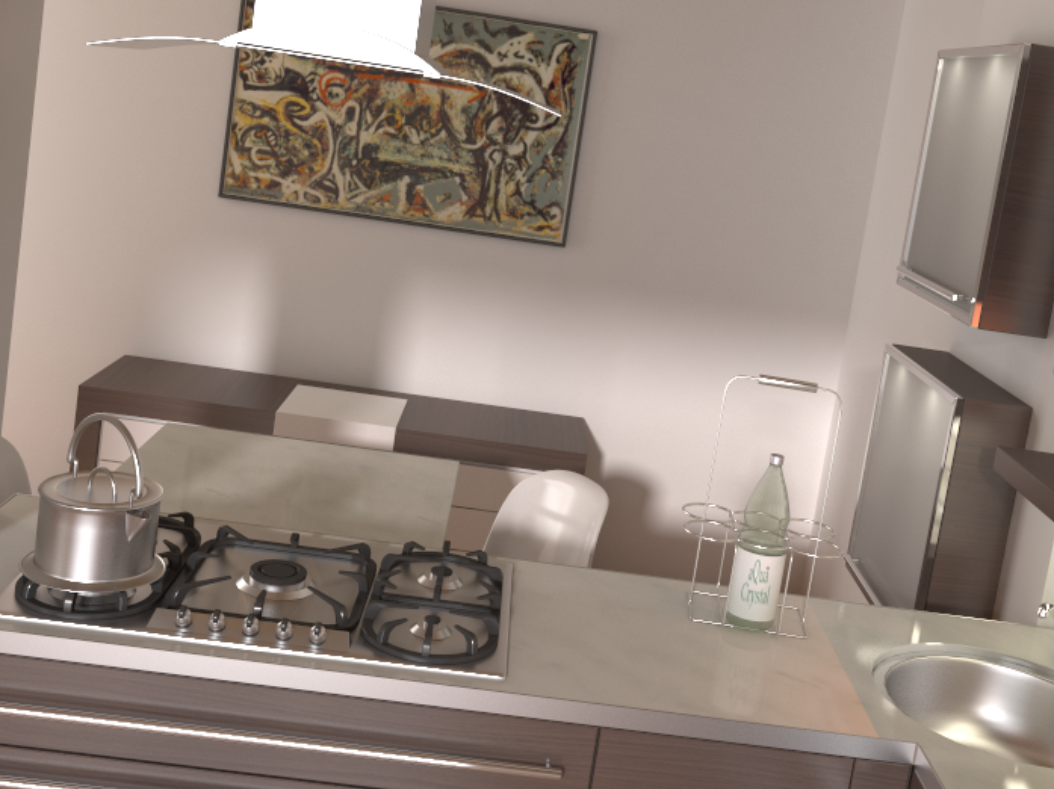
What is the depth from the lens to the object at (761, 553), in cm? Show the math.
Edge pixels: (777, 453), (748, 629)
Physical span across the view ≈ 32.2 cm
Apparent span = √((777 - 748)² + (629 - 453)²) = 178 px
Focal length ≈ 1340 px
Distance = focal length × physical span / apparent span = 1340 × 32.2 / 178 = 242.4 cm
